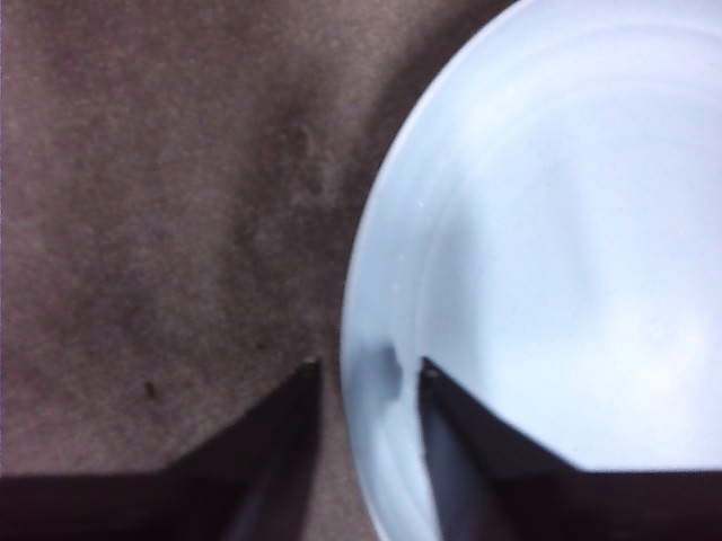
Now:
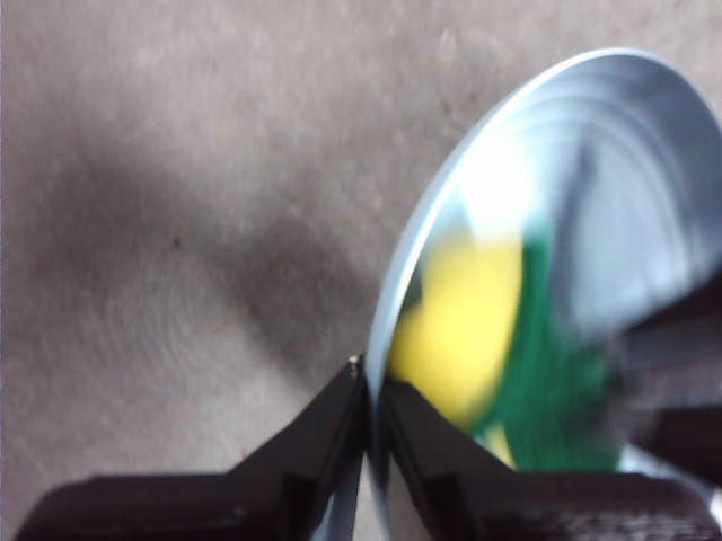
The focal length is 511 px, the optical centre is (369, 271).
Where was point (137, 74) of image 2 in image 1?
out of view
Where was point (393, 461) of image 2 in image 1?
on the gripper
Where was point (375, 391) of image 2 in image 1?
on the gripper
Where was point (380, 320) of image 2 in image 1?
moved
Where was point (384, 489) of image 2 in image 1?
on the gripper
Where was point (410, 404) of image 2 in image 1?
on the gripper
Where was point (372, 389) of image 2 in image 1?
on the gripper
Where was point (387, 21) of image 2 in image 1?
out of view
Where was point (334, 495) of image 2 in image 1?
on the gripper
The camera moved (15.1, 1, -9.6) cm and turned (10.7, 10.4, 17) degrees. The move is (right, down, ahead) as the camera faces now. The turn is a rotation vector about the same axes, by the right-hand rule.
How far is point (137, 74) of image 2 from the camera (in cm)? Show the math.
Match in image 1: out of view, so can't triangulate
Estimated depth ≈ 28.6 cm
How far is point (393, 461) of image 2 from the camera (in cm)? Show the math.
Match in image 1: it moves with the camera, so can't triangulate
Estimated depth ≈ 9.7 cm
